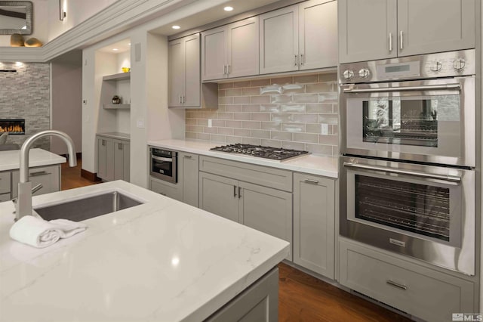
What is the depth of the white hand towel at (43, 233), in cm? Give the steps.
Edges: (15, 222), (85, 230)
True size ≈ 23.7 cm
Size in the image = √((85 − 15)² + (230 − 222)²) = 70 px
Focal length ≈ 310 px
Distance from the camera = focal length × true size / size in the image = 310 × 23.7 / 70 = 105.0 cm
